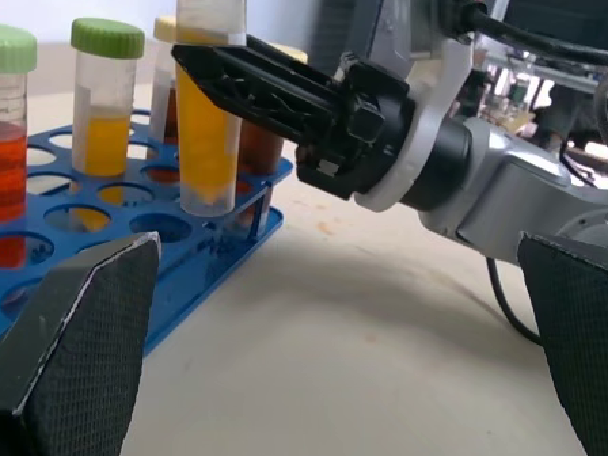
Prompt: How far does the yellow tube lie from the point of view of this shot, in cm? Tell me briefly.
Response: About 25.7 centimetres from the camera.

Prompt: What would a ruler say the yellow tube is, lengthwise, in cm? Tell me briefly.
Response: around 7.8 centimetres

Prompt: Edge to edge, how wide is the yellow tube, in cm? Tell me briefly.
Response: About 2.8 centimetres across.

